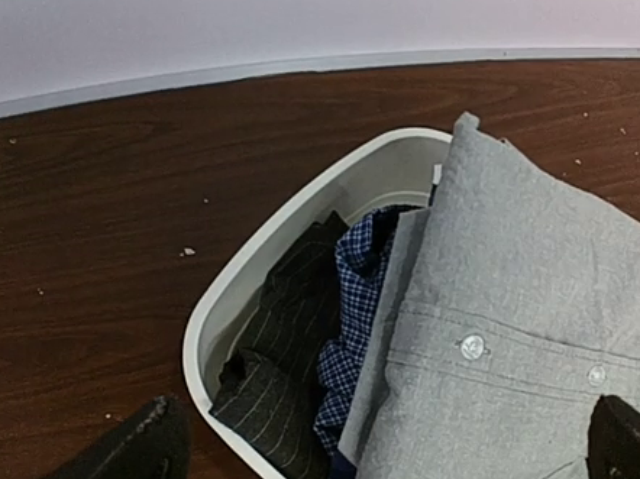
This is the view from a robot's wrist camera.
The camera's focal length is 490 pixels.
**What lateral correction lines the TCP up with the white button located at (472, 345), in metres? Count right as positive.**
0.040

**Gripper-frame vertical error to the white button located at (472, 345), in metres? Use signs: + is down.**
0.072

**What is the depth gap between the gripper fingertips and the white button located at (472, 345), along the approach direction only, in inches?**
3.9

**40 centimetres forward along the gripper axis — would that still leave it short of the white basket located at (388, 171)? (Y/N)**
N

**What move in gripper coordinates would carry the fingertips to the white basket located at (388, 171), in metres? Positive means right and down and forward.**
[0.001, 0.068, 0.293]

